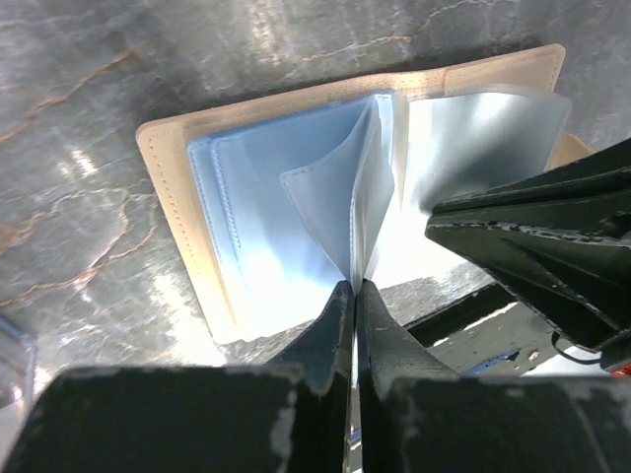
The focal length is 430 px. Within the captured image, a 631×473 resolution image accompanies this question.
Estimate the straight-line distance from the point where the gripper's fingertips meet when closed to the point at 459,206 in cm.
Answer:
5.7

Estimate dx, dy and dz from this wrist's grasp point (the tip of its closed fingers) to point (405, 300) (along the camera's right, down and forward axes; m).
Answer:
(0.035, 0.016, 0.080)

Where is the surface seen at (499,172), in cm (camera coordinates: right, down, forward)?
(8.0, -2.8, 17.8)

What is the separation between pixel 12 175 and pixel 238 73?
6.8cm

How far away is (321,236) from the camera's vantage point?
6.11 inches

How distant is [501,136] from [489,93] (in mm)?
20

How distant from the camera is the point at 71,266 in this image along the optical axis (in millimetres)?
148

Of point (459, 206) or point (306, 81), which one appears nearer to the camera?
point (306, 81)

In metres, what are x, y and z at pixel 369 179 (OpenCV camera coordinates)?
(0.019, -0.019, 0.146)

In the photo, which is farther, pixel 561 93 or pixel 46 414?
pixel 561 93

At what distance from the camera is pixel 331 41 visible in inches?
5.23

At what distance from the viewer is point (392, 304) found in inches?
8.91

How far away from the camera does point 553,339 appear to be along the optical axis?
0.306 m

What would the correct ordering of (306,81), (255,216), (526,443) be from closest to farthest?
(526,443) → (306,81) → (255,216)

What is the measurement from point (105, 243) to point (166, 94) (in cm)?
5.4

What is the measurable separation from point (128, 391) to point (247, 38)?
113 mm

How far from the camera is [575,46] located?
16.8 centimetres

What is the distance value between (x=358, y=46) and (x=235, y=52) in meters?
0.039

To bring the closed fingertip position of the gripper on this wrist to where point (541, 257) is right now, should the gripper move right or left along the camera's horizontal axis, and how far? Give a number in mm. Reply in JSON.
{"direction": "right", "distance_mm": 67}

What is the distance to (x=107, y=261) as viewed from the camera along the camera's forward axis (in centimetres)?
15.1

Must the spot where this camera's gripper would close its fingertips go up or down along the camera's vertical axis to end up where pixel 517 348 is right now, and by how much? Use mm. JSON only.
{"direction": "down", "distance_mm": 68}

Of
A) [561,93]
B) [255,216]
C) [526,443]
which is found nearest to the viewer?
[526,443]

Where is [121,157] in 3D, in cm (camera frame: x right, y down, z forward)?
(-5.7, -2.3, 13.2)

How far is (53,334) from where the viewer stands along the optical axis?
161mm

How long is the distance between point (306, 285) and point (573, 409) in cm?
16.0

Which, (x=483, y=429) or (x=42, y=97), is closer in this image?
(x=483, y=429)

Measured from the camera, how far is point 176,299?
171 mm
